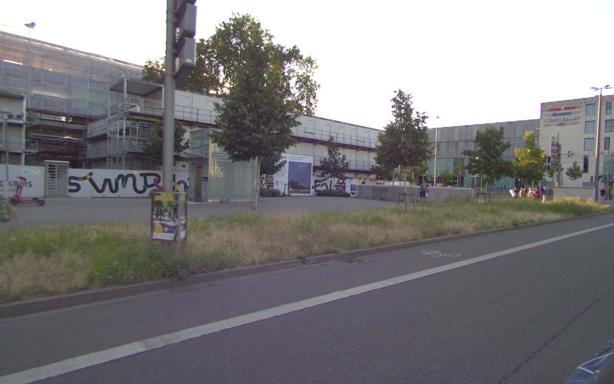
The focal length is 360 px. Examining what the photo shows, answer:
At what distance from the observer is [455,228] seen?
1163cm

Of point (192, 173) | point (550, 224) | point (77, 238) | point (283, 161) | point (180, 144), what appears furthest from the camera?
point (283, 161)

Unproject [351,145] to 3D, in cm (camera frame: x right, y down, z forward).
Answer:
(546, -553, 4505)

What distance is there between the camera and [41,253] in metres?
5.82

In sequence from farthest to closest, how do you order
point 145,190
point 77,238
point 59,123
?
point 59,123, point 145,190, point 77,238

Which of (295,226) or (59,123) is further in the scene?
(59,123)

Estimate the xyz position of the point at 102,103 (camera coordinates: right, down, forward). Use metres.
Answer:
(-34.23, -14.28, 59.85)

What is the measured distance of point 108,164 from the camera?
31162mm

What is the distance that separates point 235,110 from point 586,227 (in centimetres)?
1430

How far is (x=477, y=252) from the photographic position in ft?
28.3

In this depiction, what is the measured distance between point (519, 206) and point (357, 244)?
1600cm

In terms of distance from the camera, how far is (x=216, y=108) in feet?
42.1

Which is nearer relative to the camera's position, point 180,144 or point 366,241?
point 366,241

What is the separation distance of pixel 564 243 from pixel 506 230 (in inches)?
113

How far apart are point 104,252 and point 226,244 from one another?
228 cm

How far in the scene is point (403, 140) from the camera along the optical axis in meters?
18.9

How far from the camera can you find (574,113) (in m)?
80.3

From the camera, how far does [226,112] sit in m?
12.1

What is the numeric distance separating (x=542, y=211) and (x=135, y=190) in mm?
26298

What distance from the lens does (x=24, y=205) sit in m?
15.6

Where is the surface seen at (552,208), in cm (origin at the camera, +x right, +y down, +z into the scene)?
(1327, 84, 2015)

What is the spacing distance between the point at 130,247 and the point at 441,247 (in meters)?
7.18

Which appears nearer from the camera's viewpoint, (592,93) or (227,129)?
(227,129)
